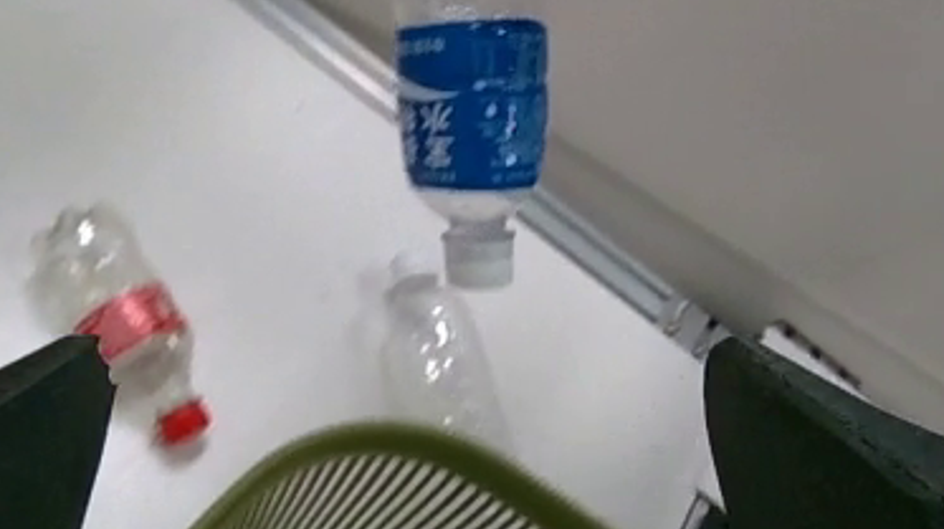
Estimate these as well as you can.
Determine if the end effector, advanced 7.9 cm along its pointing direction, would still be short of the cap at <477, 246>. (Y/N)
Y.
